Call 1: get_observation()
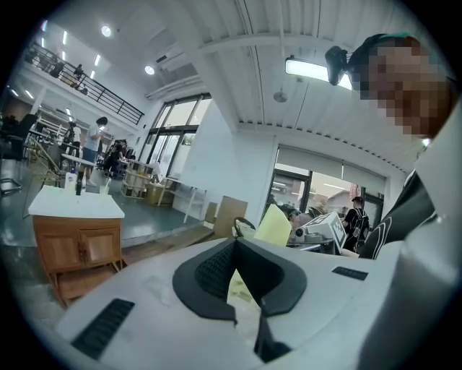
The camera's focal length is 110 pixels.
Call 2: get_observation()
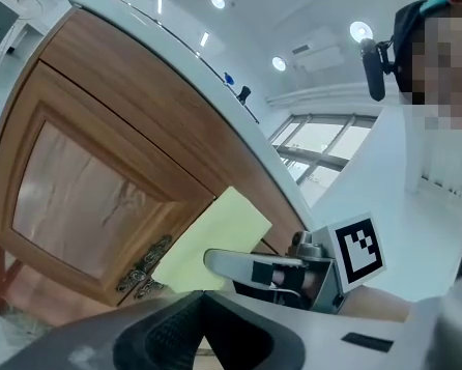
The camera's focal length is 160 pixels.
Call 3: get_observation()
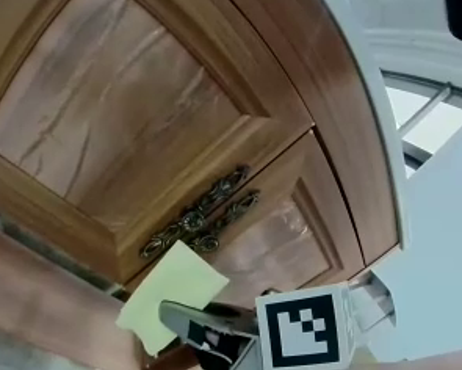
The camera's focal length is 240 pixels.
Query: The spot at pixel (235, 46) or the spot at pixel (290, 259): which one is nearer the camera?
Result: spot at pixel (235, 46)
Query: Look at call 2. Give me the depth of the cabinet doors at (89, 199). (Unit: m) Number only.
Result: 0.14
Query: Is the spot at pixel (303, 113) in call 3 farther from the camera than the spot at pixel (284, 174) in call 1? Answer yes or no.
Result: no
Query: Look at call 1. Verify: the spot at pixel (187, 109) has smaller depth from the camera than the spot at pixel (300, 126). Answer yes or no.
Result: no
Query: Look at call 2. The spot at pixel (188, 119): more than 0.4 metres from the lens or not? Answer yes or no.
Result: no
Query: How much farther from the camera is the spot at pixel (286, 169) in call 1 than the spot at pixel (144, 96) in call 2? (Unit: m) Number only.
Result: 2.28
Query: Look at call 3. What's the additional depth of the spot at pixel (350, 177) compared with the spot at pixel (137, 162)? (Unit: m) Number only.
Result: 0.08
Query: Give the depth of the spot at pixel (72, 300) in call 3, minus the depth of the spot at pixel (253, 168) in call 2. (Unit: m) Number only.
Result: 0.20
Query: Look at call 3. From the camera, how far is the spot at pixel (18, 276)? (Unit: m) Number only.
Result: 0.32
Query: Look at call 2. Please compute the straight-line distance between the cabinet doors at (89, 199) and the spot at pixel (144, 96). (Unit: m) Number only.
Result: 0.13
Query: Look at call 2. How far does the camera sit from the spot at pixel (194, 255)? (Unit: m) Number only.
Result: 0.17
